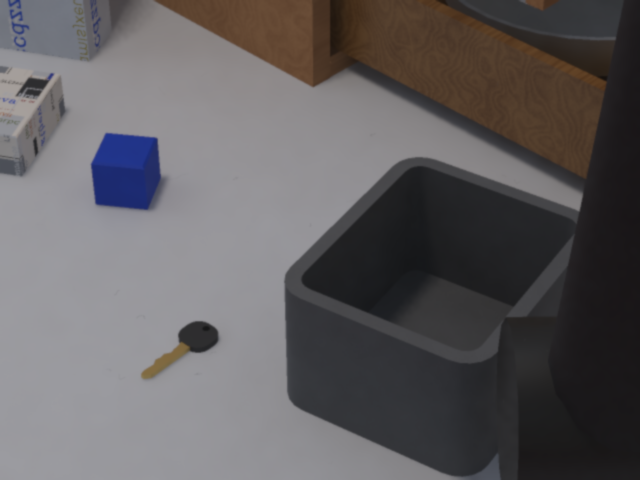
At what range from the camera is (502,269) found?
85.1cm

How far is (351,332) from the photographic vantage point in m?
0.76

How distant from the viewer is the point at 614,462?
60.5 cm

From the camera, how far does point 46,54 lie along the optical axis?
1.06 metres

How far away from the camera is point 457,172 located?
0.84 m

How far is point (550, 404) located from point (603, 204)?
0.12 m

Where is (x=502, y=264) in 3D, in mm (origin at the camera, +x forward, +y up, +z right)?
(849, -13, 94)

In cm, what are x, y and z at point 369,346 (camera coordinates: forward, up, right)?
(75.4, -4.8, 2.3)

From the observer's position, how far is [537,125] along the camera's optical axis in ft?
3.07

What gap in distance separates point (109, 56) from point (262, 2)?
10.8 cm

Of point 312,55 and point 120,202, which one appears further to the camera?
point 312,55

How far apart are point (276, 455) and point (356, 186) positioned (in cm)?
21.5

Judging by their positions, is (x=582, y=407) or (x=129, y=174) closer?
(x=582, y=407)

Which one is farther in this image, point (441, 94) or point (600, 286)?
point (441, 94)

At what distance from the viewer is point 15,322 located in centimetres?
85.9

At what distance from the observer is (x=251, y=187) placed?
94.9 centimetres

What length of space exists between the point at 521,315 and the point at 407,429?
7.6 centimetres
